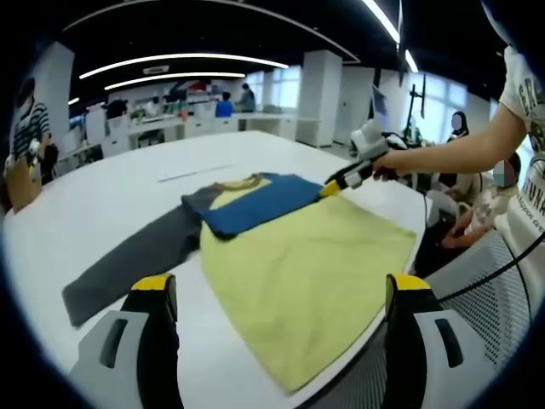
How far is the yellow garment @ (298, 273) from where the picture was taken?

23.3 cm

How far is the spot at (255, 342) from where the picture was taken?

14.5 cm

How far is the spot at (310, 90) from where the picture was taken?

386.9 cm

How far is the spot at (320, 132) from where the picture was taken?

416.8 cm

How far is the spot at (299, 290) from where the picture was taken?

20.8 cm

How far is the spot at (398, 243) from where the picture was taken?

29.5 cm

